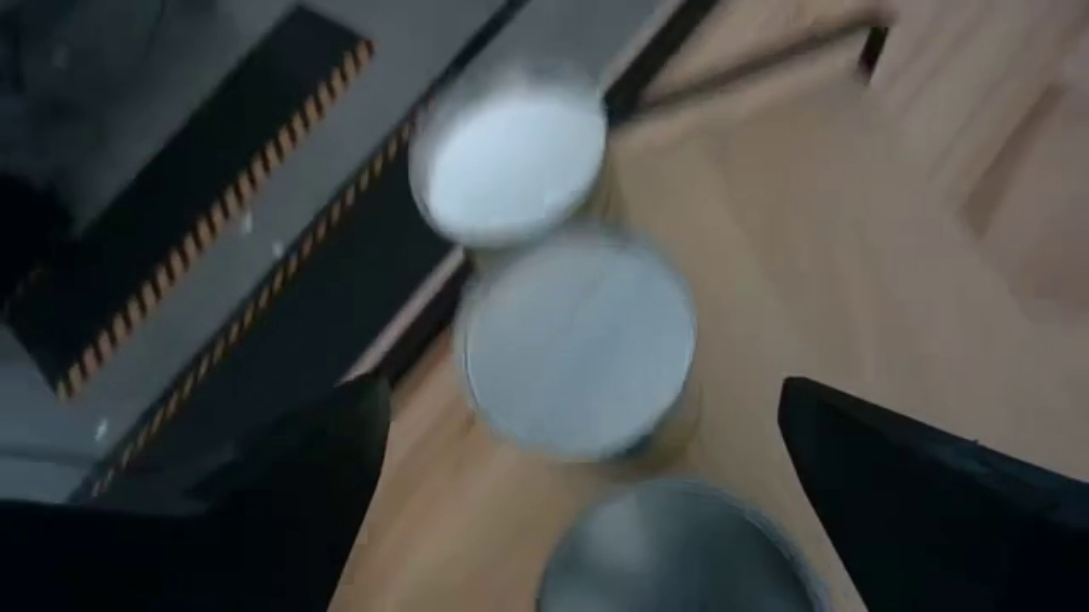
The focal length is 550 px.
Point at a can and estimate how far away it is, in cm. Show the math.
Location: (575, 315)
Edges: (576, 225), (576, 461)
Span in the image = 461 - 225 = 236 px
Physical span ≈ 6.5 cm
Depth = focal length · physical span / span in the image = 550 · 6.5 / 236 = 15.1 cm
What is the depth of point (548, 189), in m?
0.161
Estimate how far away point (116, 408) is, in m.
1.562
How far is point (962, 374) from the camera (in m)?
0.207
